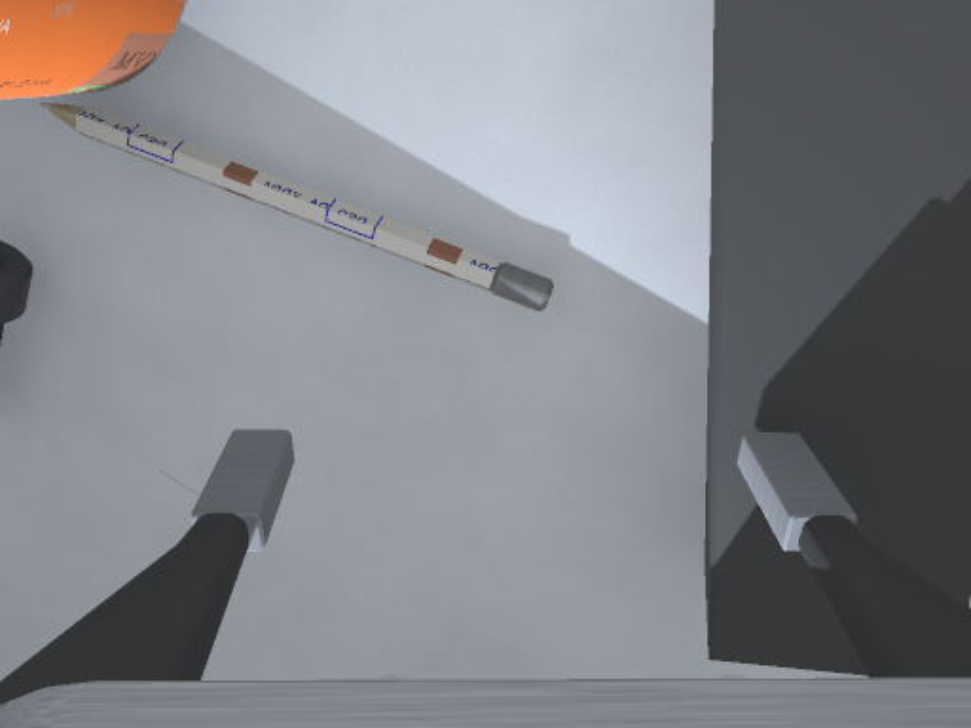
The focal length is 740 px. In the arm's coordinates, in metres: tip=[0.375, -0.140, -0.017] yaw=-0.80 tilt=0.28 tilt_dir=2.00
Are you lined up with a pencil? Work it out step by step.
Pencil: pixel (310, 205)
Going straight down, the gripper lands at: (559, 347)
Gap right in the image ~ -0.060 m
Gap up in the image ~ 0.032 m
Image right, in the arm's axes = (cos(yaw), sin(yaw)) = (cos(-0.80), sin(-0.80)) = (0.697, -0.717)
Image up, in the arm's axes = (-sin(yaw), cos(yaw)) = (0.717, 0.697)
Move = gap right * image right + gap up * image up = -0.060 * (0.697, -0.717) + 0.032 * (0.717, 0.697) = (-0.019, 0.065) m
Goal = tip + move = (0.375, -0.140) + (-0.019, 0.065) = (0.356, -0.075) m
Distance to move = sqrt((-0.019)**2 + 0.065**2) = 0.068 m
Lined up (within 0.02 m)? 0.068 >= 0.02, so no
